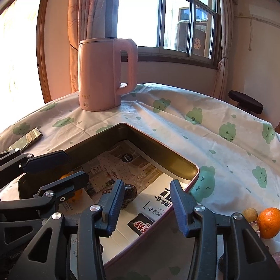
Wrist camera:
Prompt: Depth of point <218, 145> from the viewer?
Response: approximately 24.3 centimetres

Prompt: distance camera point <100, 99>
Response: approximately 35.0 centimetres

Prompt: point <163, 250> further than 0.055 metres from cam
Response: yes

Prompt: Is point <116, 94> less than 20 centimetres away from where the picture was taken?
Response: no

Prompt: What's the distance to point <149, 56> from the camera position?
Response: approximately 108.2 centimetres

